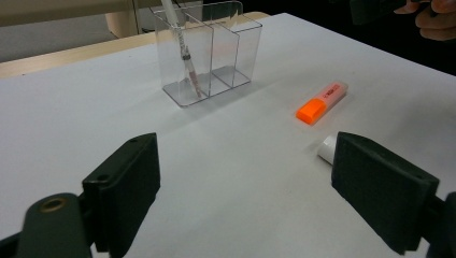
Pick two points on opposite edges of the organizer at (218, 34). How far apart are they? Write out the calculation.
Physical span ≈ 13.3 cm
Edge pixels: (158, 60), (257, 46)
Span in the image = √((257 − 158)² + (60 − 46)²) = 100 px
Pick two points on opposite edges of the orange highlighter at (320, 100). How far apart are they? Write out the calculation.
Physical span ≈ 2.5 cm
Edge pixels: (316, 95), (329, 109)
Span in the image = √((329 − 316)² + (109 − 95)²) = 19 px
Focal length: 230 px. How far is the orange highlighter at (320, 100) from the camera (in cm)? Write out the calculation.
Depth = focal length × physical span / span in the image = 230 × 2.5 / 19 = 30.3 cm
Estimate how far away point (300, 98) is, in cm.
34.9
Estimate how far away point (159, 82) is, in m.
0.346
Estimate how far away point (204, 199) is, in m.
0.213
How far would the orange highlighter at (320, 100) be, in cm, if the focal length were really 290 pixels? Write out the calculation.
Depth = focal length × physical span / span in the image = 290 × 2.5 / 19 = 38.2 cm
